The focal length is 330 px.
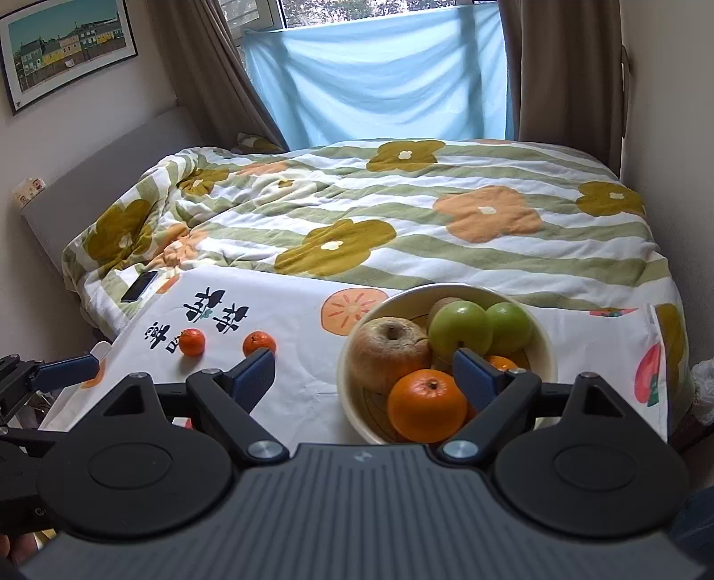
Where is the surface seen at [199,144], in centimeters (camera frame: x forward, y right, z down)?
(162.0, -91.0, -73.3)

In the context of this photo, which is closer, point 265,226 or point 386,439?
point 386,439

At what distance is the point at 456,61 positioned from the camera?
1.231 metres

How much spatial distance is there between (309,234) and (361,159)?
0.476 meters

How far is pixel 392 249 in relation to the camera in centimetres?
75.5

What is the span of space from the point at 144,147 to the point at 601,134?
2082 millimetres

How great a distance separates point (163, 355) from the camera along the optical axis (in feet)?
1.294

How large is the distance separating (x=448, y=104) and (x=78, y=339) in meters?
1.978

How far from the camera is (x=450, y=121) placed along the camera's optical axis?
1.426 meters

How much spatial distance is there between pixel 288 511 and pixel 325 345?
0.328m

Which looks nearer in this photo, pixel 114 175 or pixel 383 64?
pixel 114 175

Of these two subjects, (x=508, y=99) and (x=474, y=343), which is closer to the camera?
(x=474, y=343)

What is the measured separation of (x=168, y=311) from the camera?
0.467 m

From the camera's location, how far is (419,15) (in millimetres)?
1126

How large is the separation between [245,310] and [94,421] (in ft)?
1.302

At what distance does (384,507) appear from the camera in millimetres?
43

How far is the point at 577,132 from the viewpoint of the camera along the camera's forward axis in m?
1.094

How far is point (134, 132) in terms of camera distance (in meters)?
1.225

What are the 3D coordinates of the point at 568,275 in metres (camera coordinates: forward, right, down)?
(0.594, 0.429, 0.001)

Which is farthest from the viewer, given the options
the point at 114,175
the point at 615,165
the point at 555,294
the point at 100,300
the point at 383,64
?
the point at 383,64

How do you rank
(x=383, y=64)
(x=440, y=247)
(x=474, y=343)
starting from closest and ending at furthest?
(x=474, y=343)
(x=440, y=247)
(x=383, y=64)

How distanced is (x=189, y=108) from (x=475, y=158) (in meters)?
1.567

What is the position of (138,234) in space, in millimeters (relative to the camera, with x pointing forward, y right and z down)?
(1005, -805, -146)
